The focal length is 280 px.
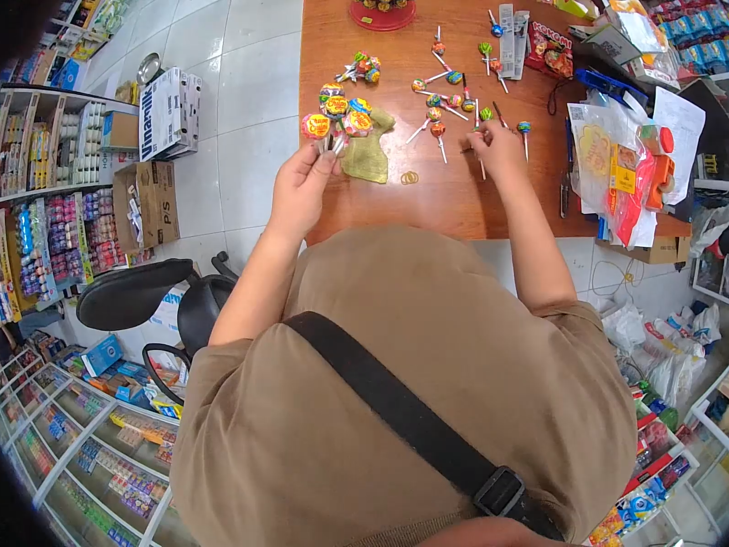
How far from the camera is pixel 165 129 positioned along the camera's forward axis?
3.213 feet

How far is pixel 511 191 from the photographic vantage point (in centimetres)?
35.6

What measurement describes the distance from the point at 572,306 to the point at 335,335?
0.289 meters

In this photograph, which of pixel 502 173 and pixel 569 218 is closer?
pixel 502 173

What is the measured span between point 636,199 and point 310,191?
59.9 cm

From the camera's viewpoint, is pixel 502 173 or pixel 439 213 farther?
pixel 439 213

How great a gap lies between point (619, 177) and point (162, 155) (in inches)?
68.35

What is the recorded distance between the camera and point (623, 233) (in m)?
0.354

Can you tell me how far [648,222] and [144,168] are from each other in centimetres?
190.4

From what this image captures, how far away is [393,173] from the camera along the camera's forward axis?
47.7cm

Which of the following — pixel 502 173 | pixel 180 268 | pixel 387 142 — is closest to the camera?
pixel 502 173

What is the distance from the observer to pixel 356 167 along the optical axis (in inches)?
18.18

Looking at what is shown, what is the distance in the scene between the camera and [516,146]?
1.150 ft

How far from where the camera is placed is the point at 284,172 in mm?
269

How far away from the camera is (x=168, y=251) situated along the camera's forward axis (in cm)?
132.7

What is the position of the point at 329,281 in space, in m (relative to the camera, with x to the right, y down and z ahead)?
(-0.032, 0.008, 0.256)

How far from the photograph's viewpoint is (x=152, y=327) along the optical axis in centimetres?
132.4

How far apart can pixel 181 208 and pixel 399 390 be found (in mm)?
1687

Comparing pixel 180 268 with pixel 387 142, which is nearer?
pixel 387 142

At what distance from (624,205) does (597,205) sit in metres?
0.086

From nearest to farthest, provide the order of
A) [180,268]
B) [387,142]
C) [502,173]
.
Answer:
1. [502,173]
2. [387,142]
3. [180,268]

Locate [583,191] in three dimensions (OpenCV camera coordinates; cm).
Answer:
(38.7, -14.2, 36.9)

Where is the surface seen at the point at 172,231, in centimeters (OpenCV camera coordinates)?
(-107.6, -21.4, 127.8)
